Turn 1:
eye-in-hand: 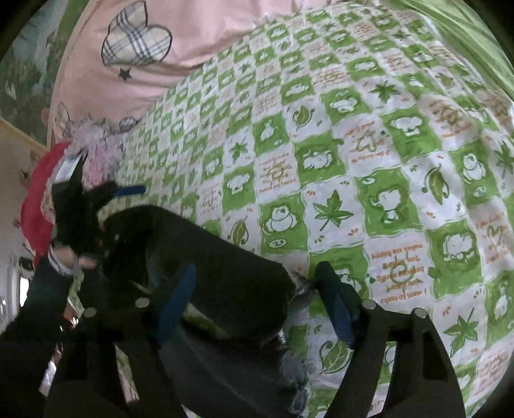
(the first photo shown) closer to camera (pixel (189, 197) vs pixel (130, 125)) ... pixel (189, 197)
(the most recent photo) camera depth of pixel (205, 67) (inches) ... 13.5
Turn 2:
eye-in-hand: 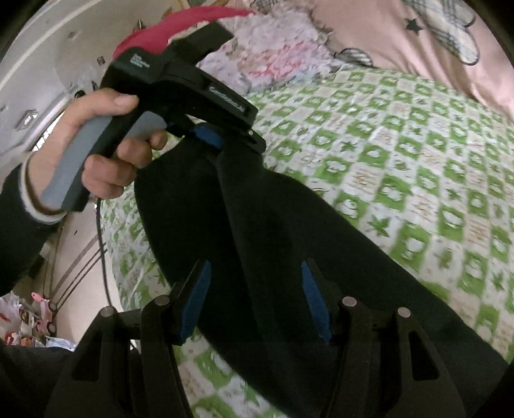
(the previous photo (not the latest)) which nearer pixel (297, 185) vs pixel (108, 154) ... pixel (297, 185)
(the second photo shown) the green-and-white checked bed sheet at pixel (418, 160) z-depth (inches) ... 7.4
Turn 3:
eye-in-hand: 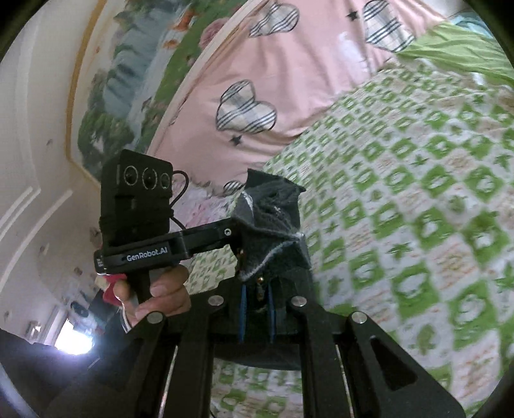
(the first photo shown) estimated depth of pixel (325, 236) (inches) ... 5.1
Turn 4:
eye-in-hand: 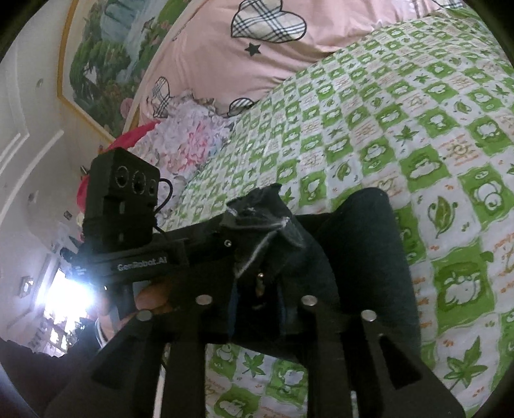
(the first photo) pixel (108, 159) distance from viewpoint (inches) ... 19.8
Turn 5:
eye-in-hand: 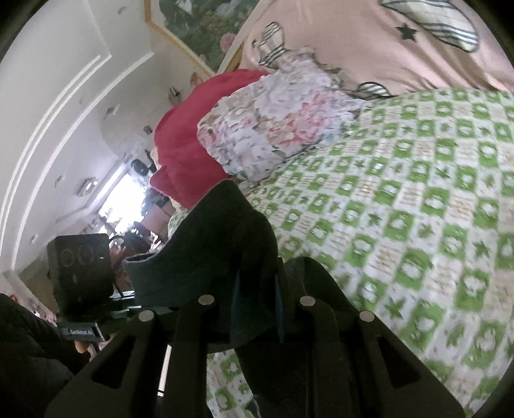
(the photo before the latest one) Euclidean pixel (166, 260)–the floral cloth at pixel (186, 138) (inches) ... 22.3
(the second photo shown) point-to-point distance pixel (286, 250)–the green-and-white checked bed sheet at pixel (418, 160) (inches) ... 8.4
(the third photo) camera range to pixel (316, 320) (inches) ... 2.5
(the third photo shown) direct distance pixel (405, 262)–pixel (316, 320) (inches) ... 5.6
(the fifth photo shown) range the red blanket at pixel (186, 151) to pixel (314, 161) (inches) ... 15.3
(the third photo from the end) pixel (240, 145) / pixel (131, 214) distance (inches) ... 21.5
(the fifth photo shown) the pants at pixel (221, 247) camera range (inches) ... 4.6
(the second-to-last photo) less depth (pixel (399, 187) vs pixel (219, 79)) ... pixel (399, 187)
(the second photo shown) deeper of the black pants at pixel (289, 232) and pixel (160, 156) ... pixel (160, 156)
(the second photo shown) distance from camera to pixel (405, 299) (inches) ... 4.4
